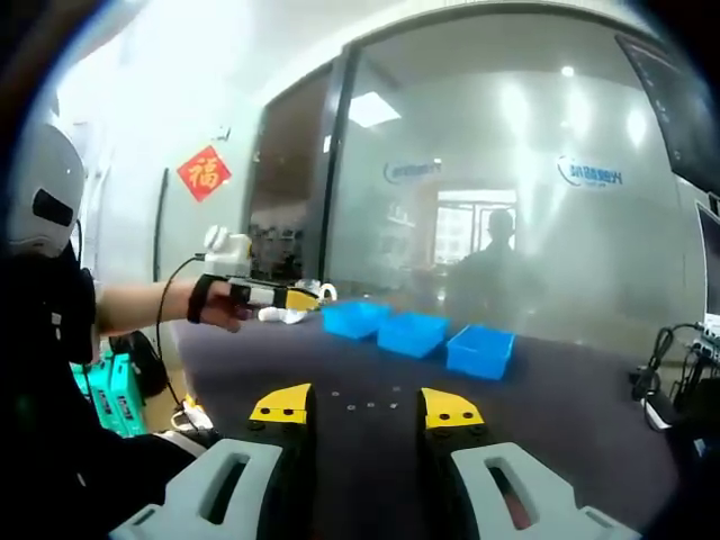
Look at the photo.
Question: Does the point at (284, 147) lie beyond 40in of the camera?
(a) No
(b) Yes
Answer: b

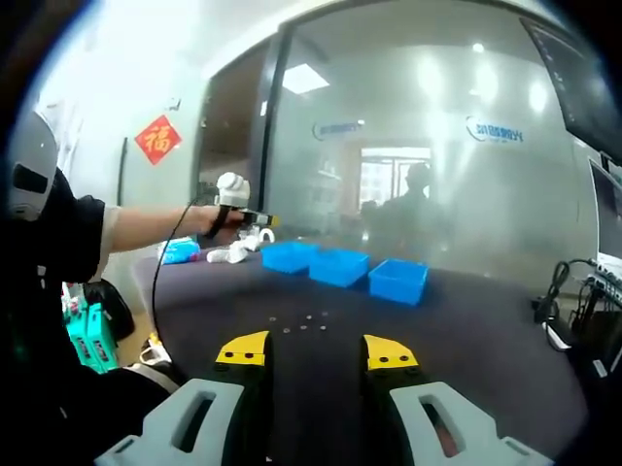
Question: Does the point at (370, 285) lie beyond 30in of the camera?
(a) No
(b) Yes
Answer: a

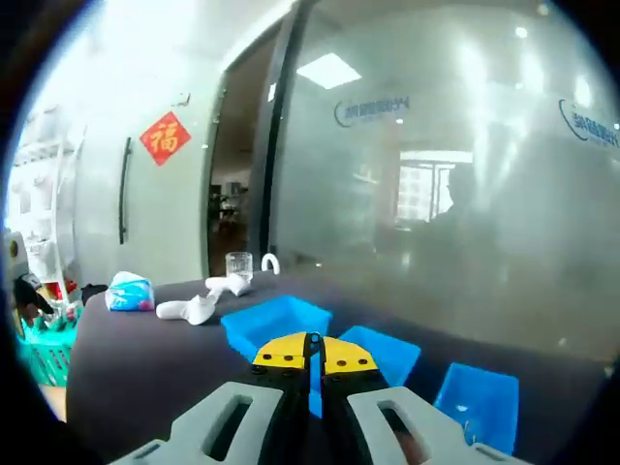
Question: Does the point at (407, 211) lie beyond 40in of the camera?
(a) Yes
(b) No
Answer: b

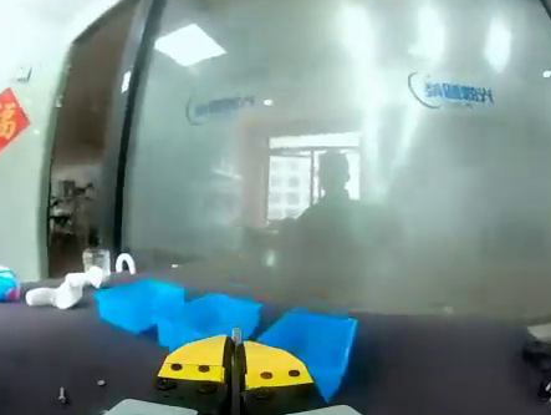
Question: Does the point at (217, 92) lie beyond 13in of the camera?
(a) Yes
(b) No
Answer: a

